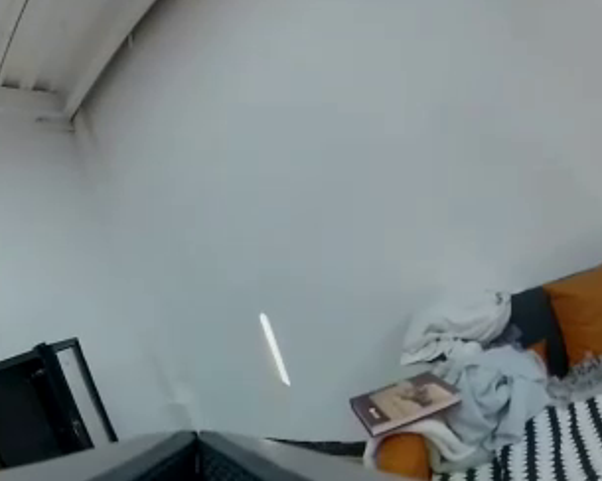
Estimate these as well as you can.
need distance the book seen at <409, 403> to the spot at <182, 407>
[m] About 1.56 m apart.
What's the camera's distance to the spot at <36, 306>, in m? Somewhere near 1.22 m.
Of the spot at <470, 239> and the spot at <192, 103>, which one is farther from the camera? It would be the spot at <192, 103>.
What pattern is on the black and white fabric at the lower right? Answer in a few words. Jagged black and white stripes
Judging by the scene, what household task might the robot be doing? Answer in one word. Tidying
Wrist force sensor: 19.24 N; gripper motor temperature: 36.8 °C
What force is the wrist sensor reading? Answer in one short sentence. The wrist force sensor reads 19.24 N.
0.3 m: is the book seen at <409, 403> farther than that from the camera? yes
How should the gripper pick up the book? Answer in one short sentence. Grip it firmly by its closed edges so that it doesn't fall open.
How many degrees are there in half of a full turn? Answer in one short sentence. Half of a full turn is 180 degrees.
